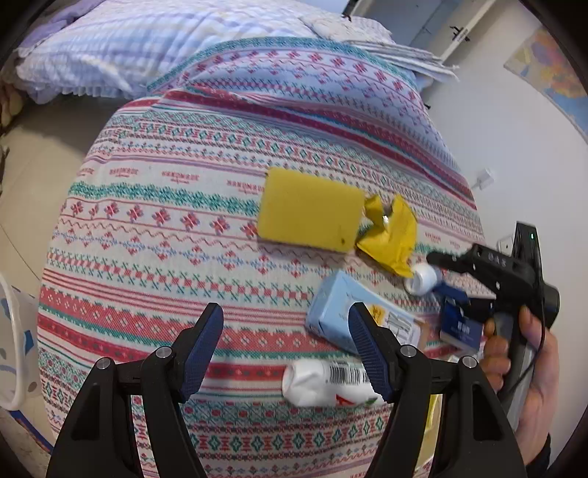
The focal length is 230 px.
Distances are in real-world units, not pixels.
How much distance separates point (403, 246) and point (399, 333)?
11.4 cm

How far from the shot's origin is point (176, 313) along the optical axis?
0.542 feet

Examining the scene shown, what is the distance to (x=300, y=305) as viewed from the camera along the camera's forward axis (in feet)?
0.662

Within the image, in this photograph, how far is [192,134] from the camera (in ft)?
0.772

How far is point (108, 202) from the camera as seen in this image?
177 mm

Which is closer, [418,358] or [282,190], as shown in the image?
[418,358]

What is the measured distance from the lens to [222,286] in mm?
185

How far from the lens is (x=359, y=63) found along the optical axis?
0.680ft

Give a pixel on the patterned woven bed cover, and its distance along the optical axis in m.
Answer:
(154, 228), 0.185 m

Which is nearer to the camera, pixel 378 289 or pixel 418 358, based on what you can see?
pixel 418 358

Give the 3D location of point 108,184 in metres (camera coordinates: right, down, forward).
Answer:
(-0.199, -0.071, 0.184)

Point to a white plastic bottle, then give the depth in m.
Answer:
[323,382], 0.151 m

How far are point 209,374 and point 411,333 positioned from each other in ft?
0.608

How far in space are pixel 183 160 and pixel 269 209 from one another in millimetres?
125

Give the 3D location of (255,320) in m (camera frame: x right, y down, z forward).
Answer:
(-0.028, 0.061, 0.185)

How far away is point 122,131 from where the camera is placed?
0.693 ft

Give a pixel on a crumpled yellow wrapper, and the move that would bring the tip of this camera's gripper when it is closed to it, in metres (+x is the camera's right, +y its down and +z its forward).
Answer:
[391, 235], offset (0.120, -0.049, 0.112)

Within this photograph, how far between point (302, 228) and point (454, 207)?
15.57 inches

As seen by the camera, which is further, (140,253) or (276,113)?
(276,113)

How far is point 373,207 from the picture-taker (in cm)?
20.5

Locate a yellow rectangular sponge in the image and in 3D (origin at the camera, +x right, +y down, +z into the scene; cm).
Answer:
(311,209), at (2.0, -3.3, 18.9)

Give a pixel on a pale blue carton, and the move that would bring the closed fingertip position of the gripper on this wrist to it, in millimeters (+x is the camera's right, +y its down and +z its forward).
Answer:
[332,313], offset (36, 16, 40)
